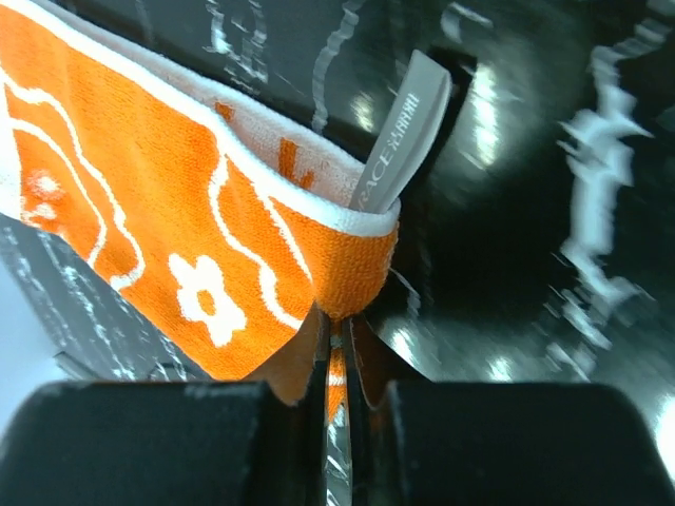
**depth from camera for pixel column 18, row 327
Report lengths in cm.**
56.5

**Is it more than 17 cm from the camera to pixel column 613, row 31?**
Nope

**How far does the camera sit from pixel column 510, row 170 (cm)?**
9.7

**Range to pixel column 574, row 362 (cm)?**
11.0

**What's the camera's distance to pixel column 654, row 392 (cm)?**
10.0

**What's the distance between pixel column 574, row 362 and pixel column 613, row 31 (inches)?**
3.1

